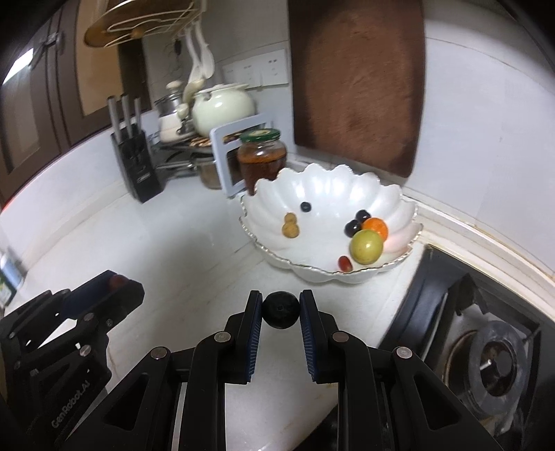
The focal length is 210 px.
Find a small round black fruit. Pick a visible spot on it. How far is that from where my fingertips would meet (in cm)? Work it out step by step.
Where the fingertips would meet: at (282, 297), depth: about 12.9 cm
Small round black fruit: at (280, 309), depth: about 11.3 cm
Ahead = object depth - fingertip depth = 11.3 - 12.9 = -1.6 cm
Right of the fingertips: about -0.1 cm
Down from the fingertips: about 0.2 cm
Distance = sqrt(ahead^2 + right^2 + down^2) = sqrt((-1.6)^2 + (-0.1)^2 + 0.2^2) = 1.6 cm
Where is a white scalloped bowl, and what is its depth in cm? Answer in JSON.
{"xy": [347, 187], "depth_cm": 40.9}
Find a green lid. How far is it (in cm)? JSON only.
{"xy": [260, 136], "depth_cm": 36.6}
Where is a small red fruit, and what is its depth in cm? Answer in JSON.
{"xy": [344, 264], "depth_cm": 28.4}
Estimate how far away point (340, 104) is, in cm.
32.5
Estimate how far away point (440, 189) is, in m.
0.303
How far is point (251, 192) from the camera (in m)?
0.443
